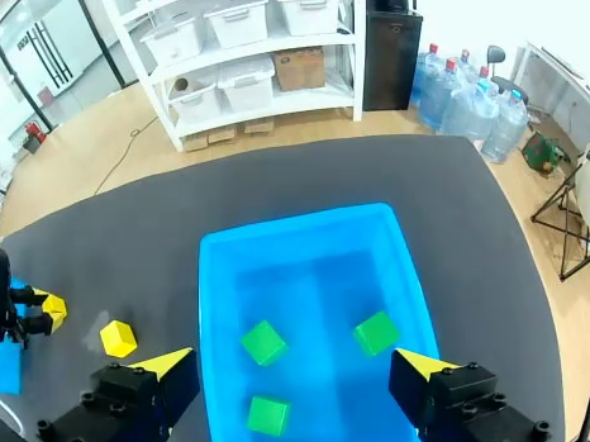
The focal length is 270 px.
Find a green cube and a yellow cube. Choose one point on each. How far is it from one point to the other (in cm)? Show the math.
Green cube: pixel (262, 341), depth ~ 21.8 cm
Yellow cube: pixel (119, 341), depth ~ 23.2 cm
Offset in the image plane ~ 16.8 cm
Depth offset = 23.2 - 21.8 = 1.4 cm
Distance = sqrt(offset in the image plane**2 + depth offset**2) = sqrt(16.8**2 + 1.4**2) = 16.9 cm
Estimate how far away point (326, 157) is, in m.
0.346
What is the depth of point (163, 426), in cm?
7.0
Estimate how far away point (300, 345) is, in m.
0.245
